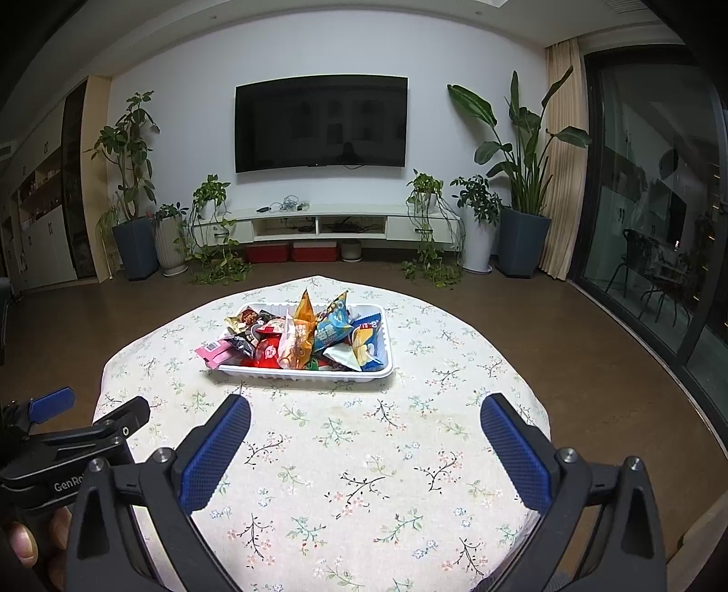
Input: The white plastic tray at 310,375: more than 0.74 metres from the lens or not? Answer yes or no.
Output: no
Input: Roughly how far is the floral cloth at 364,456 from the spot at pixel 401,512 in the actual scene?
Output: 0.08 metres
Input: Please tell me the depth of the spot at pixel 488,265 as seen from the camera.
Output: 2.49 metres
Input: From where this photo was taken, how far away is the pink packet at 214,352?
Output: 0.37 metres
Input: In terms of distance to the camera, which is greater: the spot at pixel 479,281 or the floral cloth at 364,456?
Output: the spot at pixel 479,281
Input: distance from the pink packet at 214,352 to the spot at pixel 488,265?
Output: 2.61 metres
Input: depth of the spot at pixel 571,233
Output: 2.21 metres
Input: Tell which is farther away: the spot at pixel 401,512 or the spot at pixel 536,197.
Output: the spot at pixel 536,197
